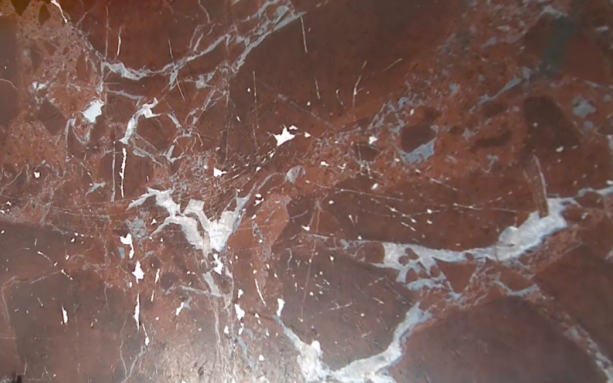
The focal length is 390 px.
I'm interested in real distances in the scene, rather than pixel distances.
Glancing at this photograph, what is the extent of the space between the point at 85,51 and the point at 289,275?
8.88 inches

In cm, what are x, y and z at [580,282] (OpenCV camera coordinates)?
(12.4, 3.9, 22.6)

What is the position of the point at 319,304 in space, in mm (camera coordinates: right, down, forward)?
(4, 63, 250)

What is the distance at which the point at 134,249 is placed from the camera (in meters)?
0.275

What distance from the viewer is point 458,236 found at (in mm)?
236

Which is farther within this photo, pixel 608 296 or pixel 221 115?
pixel 221 115

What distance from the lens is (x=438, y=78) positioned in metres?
0.236

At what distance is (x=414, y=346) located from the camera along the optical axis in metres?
0.240

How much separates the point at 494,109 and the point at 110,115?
0.248 meters

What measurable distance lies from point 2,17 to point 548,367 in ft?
1.491

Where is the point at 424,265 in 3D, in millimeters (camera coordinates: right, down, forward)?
(60, 37, 239)

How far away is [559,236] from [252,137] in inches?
6.50

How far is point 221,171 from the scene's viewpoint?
0.261 meters

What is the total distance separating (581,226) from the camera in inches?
8.90

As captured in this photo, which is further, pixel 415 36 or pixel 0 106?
pixel 0 106

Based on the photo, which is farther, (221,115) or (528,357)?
(221,115)

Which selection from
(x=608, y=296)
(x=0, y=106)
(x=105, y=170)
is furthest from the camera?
(x=0, y=106)

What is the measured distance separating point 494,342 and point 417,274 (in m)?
0.045

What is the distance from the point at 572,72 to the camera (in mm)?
225

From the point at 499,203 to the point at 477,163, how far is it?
2.1 centimetres

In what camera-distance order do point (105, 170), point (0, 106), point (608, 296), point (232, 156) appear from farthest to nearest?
1. point (0, 106)
2. point (105, 170)
3. point (232, 156)
4. point (608, 296)

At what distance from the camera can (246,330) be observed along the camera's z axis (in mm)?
259

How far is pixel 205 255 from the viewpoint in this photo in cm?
26.4
